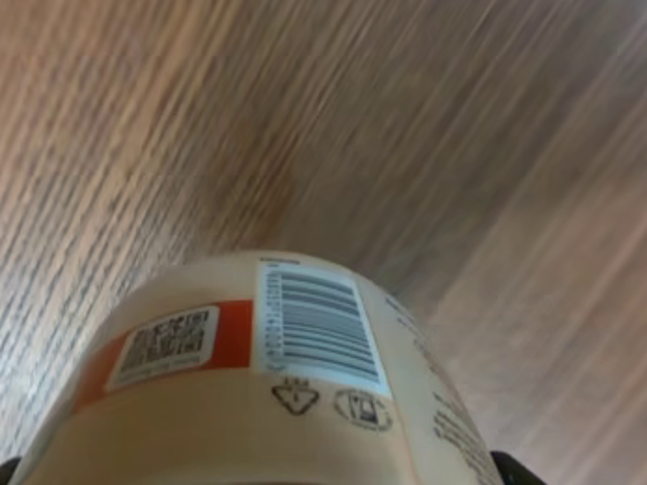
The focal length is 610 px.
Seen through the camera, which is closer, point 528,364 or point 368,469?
point 368,469

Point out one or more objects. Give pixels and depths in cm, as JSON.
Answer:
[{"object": "jar", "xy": [260, 405], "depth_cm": 6.4}]

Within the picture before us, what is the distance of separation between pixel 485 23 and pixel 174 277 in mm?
107

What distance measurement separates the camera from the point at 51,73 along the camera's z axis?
14.5 centimetres

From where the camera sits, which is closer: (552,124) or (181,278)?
(181,278)

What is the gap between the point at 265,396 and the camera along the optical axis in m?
0.07

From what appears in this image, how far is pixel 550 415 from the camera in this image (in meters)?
0.19

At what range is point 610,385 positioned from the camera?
7.54 inches

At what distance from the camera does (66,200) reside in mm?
154

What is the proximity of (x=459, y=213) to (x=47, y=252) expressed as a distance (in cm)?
11.2

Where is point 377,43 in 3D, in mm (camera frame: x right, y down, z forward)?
(13, -49, 154)

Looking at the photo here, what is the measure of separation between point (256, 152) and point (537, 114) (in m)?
0.07

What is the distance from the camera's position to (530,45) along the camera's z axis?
0.523 feet

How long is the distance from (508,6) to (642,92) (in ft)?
0.14

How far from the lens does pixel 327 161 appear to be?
16.1 cm

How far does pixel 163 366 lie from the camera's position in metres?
0.07

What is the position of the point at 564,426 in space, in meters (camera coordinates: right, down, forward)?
(0.074, 0.057, 0.194)

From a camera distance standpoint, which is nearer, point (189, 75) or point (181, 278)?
point (181, 278)
